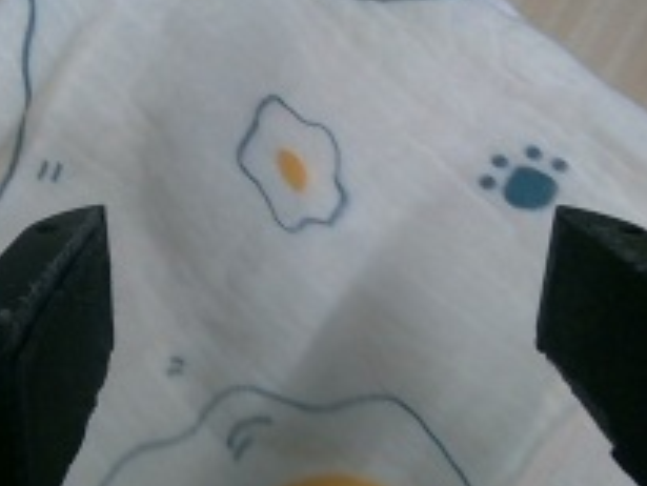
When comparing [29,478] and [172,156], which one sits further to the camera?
[172,156]

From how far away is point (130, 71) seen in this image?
15.4 cm

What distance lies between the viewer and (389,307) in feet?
0.48

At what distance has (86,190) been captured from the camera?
0.15 metres

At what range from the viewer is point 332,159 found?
5.99 inches

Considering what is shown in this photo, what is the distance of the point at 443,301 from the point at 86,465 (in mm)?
80

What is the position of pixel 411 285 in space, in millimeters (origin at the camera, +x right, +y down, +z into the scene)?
(18, 9, 148)

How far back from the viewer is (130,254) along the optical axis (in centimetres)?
14.6

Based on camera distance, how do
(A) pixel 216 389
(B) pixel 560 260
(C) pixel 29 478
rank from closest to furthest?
(C) pixel 29 478 → (B) pixel 560 260 → (A) pixel 216 389

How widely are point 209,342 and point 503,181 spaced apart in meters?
0.07

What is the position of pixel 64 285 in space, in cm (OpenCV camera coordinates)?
(-3.1, 0.5, 8.0)

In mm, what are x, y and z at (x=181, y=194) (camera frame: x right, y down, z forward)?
(-31, -11, 147)

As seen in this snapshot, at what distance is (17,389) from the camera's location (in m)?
0.07

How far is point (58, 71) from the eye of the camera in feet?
0.51

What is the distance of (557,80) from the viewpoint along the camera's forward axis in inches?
6.06

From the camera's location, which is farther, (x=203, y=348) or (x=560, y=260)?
(x=203, y=348)

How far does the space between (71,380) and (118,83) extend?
0.299ft

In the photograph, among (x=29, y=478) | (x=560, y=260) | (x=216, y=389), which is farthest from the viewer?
(x=216, y=389)

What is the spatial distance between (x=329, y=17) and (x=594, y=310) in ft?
0.32

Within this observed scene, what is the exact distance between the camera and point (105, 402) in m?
0.14

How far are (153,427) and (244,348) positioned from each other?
0.080 ft

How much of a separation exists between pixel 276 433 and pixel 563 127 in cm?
8.9
